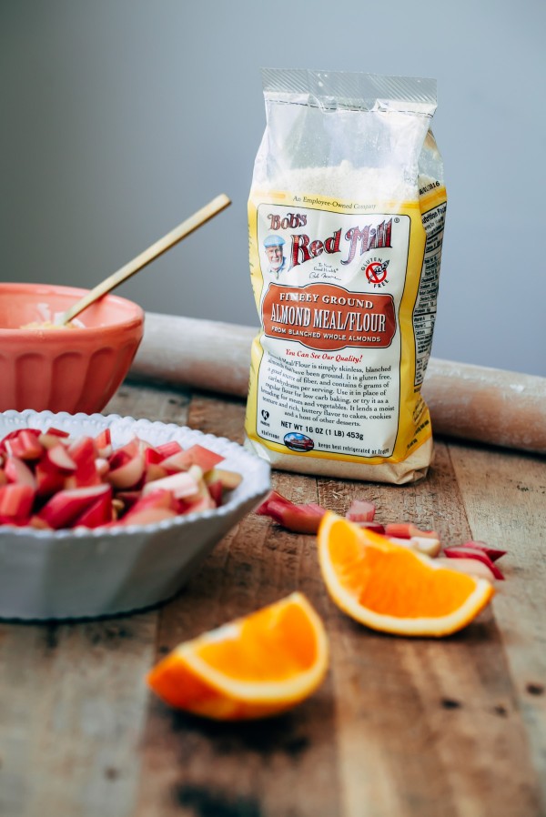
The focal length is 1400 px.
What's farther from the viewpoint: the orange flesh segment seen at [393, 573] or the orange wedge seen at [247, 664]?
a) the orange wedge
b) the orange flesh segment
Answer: b
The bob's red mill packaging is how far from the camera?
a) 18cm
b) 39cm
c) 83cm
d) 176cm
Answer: c
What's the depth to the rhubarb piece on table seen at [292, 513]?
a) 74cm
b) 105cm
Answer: a
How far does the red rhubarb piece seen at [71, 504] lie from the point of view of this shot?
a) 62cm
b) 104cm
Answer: a
